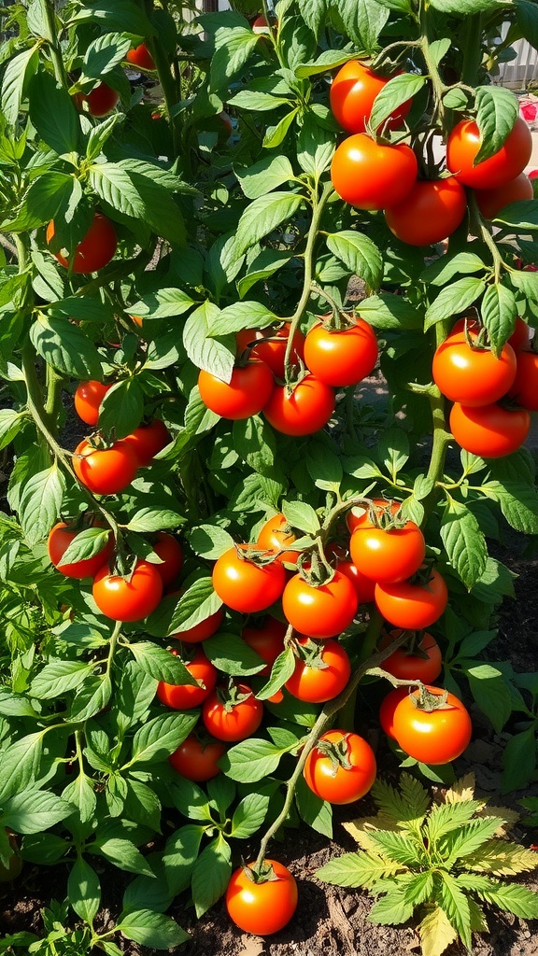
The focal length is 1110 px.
distance camera the green leaf at pixel (463, 542)
In cm, please. Number only.
Answer:
96.9
distance camera the cluster of tomatoes at pixel (399, 166)
In cm, please. Number only.
Answer:
84.7
What's the range from the camera to the ripe red tomato at pixel (373, 172), in cm? Number only.
Answer:
84.8
Can you tell me which is farther away, the spot at (400, 159) or the spot at (299, 680)?
Answer:
spot at (299, 680)
Depth to the spot at (282, 203), please. In cm, please. Number only.
Answer:
93.9
Could you estimate how far the spot at (370, 197) is from the camera, in cm? Number only.
Answer:
86.2
